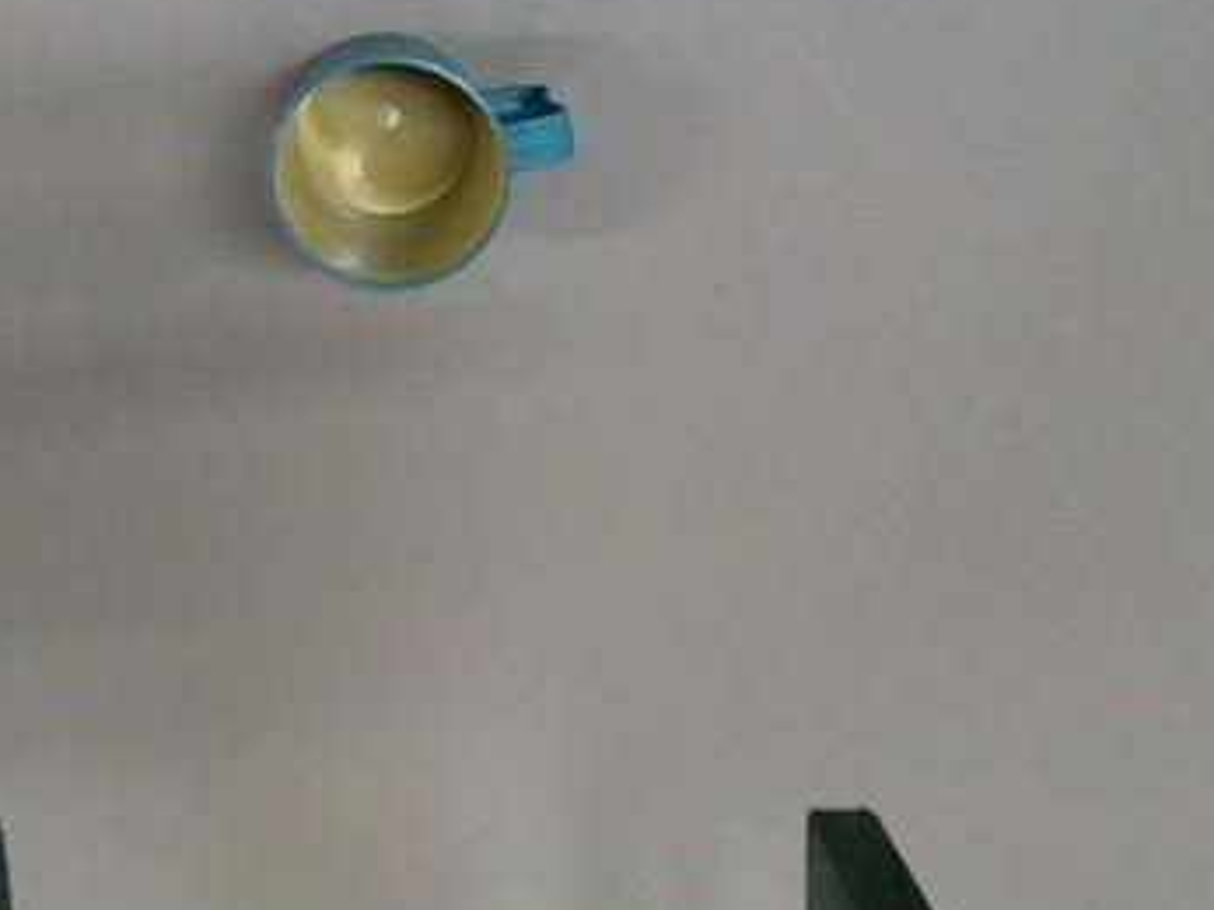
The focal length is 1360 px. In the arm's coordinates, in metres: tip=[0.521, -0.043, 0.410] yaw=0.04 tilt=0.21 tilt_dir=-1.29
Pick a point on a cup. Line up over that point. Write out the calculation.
Cup: pixel (393, 166)
Going straight down, the gripper lands at: (408, 184)
Error right in the picture ≈ -0.006 m
Error up in the picture ≈ 0.007 m
Picture right, in the arm's axes = (cos(yaw), sin(yaw)) = (cos(0.04), sin(0.04)) = (0.999, 0.040)
Picture up, in the arm's axes = (-sin(yaw), cos(yaw)) = (-0.040, 0.999)
Move = error right × picture right + error up × picture up = -0.006 × (0.999, 0.040) + 0.007 × (-0.040, 0.999) = (-0.006, 0.007) m
New position = tip + move = (0.521, -0.043) + (-0.006, 0.007) = (0.515, -0.036) m
Length of the move = √((-0.006)² + 0.007²) = 0.009 m
Lined up before the move (within 0.02 m)? 0.009 < 0.02, so yes
